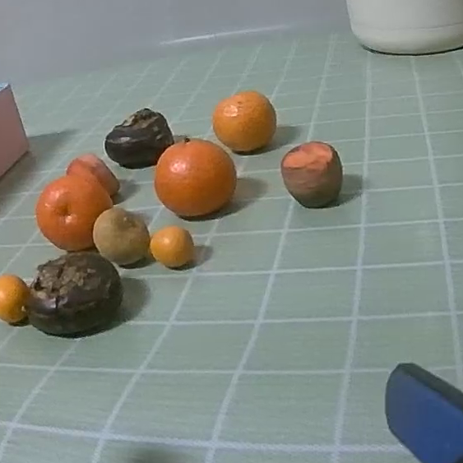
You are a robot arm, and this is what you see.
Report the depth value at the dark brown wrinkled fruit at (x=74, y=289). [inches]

9.5

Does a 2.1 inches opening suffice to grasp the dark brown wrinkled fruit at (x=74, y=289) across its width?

yes

